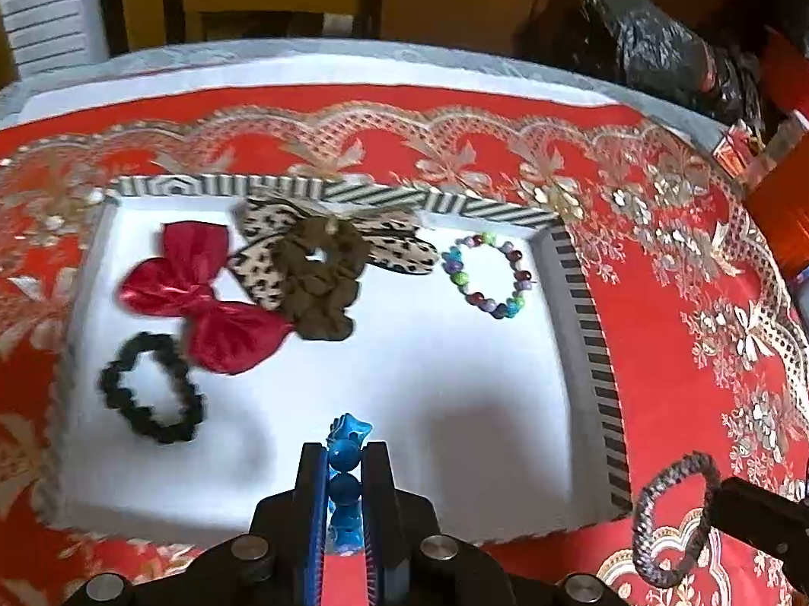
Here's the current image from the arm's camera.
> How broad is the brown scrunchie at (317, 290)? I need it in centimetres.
5.1 centimetres
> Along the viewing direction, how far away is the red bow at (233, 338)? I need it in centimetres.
26.4 centimetres
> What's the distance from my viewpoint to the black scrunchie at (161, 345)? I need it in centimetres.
25.6 centimetres
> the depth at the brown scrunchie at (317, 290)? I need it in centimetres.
27.9 centimetres
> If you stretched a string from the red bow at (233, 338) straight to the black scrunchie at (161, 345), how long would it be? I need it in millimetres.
43 millimetres
